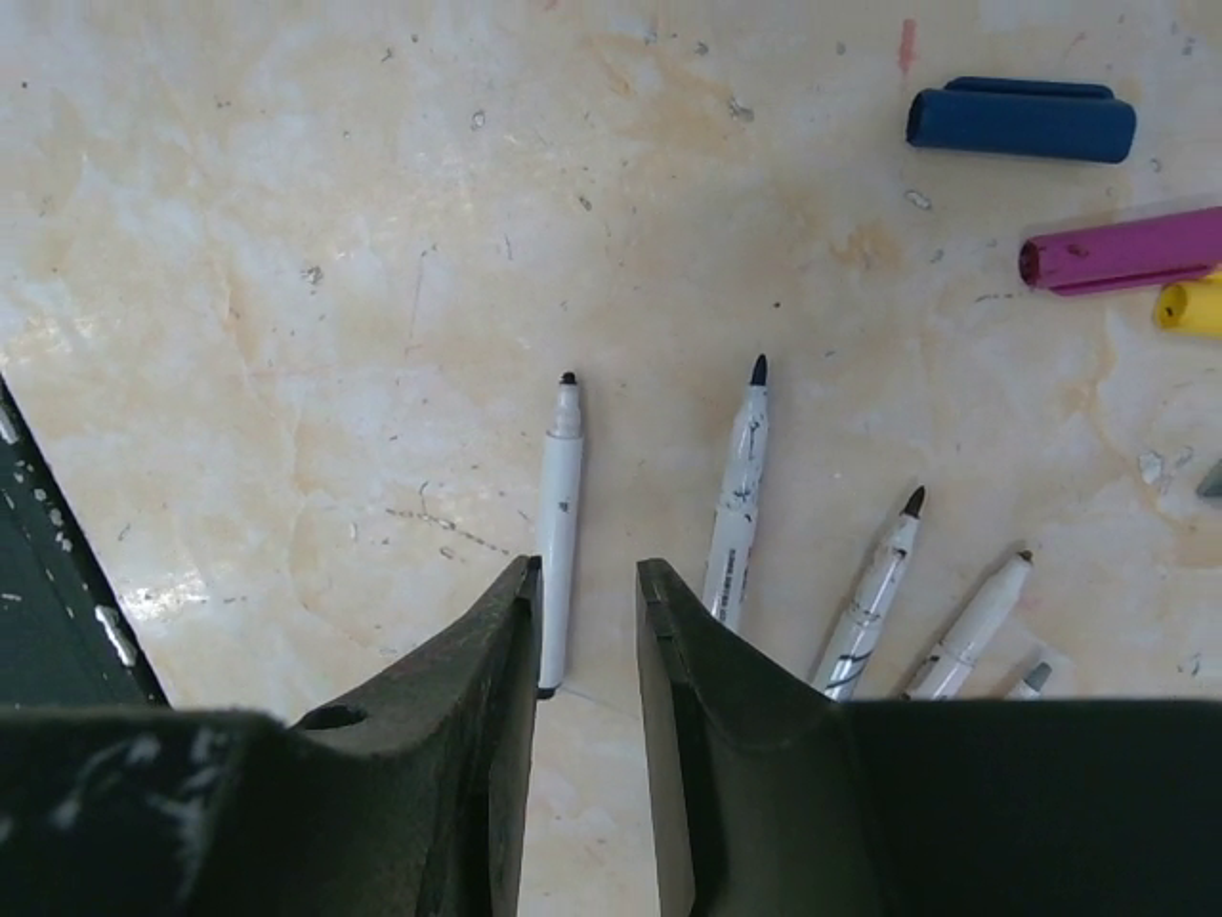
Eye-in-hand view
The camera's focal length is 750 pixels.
Q1. Measure longest side of the blue cap at <1079, 123>. I need it in mm. Just the number.
A1. 42

Q2. How far away does the blue cap at <1079, 123> sit from the point where this was shot in mm? Just the number.
A2. 145

Q3. depth of the white pen at <860, 629>
I need it in mm. Just the number.
A3. 182

Q4. Find the depth of the magenta cap at <1165, 249>. I need it in mm. Just the number.
A4. 152

